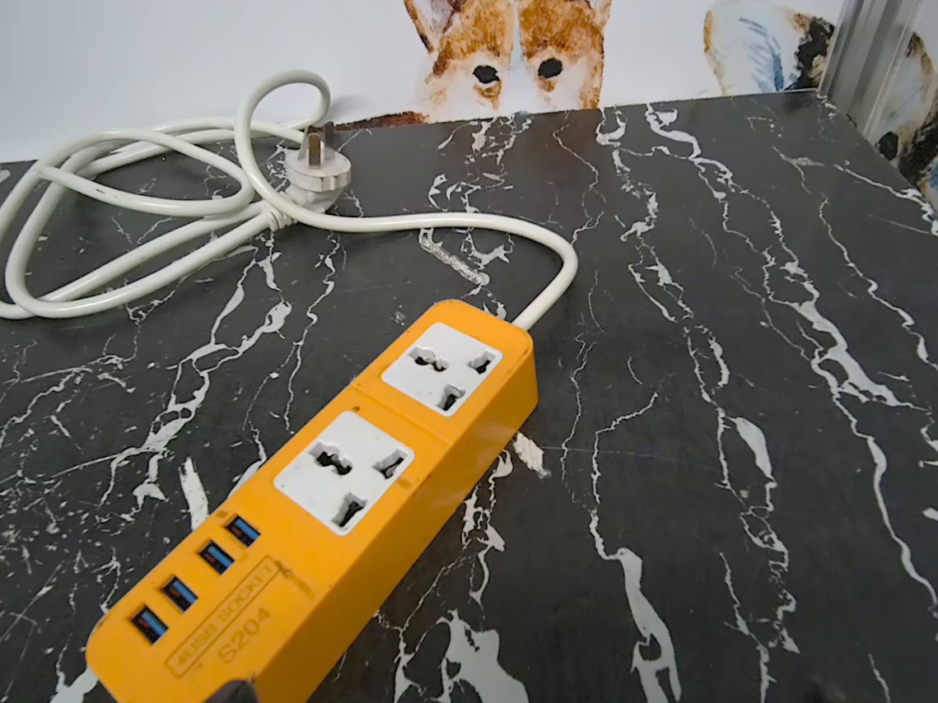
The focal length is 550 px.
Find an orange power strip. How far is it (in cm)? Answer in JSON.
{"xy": [256, 602], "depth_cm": 15.2}
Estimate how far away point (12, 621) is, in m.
0.184
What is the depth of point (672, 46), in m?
0.419
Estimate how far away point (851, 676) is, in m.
0.165
